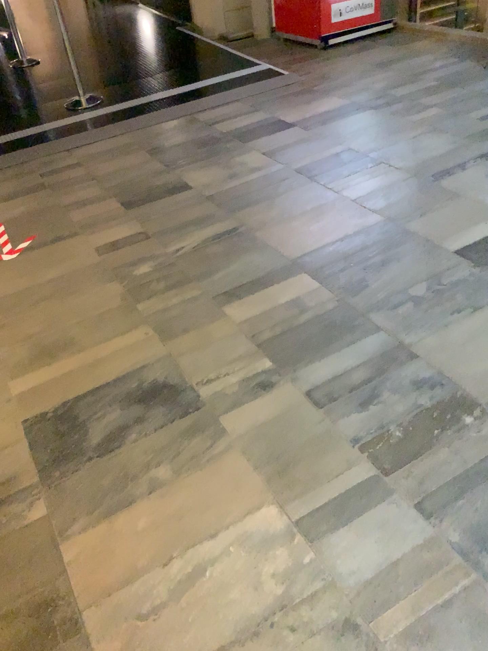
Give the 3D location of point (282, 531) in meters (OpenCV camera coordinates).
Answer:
(0.11, 0.60, 1.52)

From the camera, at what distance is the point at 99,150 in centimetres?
418

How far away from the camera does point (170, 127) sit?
4.42 m

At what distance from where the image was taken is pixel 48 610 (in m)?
1.42

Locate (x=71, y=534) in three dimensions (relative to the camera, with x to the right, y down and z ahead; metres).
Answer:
(-0.50, 0.63, 1.58)

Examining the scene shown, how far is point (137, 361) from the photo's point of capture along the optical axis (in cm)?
217

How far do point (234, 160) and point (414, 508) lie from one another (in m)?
2.77

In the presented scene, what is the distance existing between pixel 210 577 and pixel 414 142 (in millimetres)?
3081

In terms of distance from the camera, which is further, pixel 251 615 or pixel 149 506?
pixel 149 506

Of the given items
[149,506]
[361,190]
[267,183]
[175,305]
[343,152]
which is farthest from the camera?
[343,152]

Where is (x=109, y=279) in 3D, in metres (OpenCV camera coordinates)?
(-0.66, -0.19, 2.68)

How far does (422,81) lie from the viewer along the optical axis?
4.58 metres

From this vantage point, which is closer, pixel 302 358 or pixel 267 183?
pixel 302 358

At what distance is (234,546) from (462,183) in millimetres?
2412

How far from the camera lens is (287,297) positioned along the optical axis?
2.39m

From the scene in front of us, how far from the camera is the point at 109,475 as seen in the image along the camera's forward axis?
1.74m

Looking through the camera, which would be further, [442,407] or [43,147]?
[43,147]

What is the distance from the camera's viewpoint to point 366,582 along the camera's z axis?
1.38m

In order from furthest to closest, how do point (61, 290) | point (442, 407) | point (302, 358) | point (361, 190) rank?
point (361, 190)
point (61, 290)
point (302, 358)
point (442, 407)

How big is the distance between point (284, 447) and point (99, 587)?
2.21ft

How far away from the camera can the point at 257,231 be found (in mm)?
2893

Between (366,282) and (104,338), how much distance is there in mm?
1173

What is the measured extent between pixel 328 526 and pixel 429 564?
0.28 m
